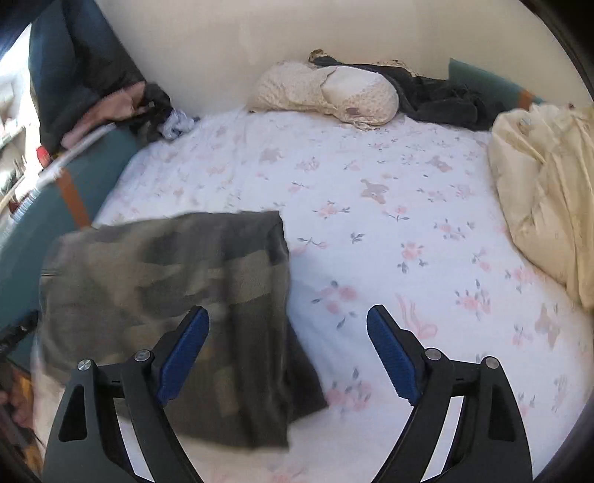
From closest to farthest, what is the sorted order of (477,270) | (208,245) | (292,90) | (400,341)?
(400,341) → (208,245) → (477,270) → (292,90)

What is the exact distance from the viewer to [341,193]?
35.4 centimetres

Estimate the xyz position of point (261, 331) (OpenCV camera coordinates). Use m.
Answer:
(-0.017, 0.051, 0.129)

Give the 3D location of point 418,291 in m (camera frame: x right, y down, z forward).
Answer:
(0.142, 0.051, 0.220)

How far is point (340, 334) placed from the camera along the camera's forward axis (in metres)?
0.21

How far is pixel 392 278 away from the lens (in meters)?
0.24

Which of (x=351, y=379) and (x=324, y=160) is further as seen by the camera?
(x=324, y=160)

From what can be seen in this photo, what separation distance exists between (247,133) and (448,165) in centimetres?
54.8

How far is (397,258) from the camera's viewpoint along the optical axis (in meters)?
0.25

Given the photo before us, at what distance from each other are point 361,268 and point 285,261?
125 millimetres

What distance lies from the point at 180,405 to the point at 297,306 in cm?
15.6

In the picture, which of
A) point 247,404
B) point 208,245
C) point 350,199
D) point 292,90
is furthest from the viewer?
point 292,90

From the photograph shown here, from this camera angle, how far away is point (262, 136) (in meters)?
0.58

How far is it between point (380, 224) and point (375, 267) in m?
0.07

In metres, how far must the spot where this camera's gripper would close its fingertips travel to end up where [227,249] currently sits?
0.06

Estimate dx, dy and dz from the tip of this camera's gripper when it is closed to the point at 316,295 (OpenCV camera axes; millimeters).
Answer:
(28, 18, 113)

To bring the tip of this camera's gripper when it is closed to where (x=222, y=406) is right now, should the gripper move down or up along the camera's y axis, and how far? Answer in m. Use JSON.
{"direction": "down", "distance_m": 0.063}

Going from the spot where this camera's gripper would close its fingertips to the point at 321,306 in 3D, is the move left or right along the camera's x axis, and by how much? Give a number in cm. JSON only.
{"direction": "right", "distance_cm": 3.3}

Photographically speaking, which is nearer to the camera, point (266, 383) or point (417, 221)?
point (266, 383)

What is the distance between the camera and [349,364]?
0.619ft

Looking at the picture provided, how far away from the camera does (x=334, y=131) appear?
531mm

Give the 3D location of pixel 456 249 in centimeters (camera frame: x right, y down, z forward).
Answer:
(22.0, 0.5, 24.3)

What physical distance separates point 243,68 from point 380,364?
1154 mm

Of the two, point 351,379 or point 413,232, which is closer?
point 351,379

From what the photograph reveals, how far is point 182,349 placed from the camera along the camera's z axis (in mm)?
76

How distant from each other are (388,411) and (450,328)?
105 mm

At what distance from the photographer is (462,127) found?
46.2 cm
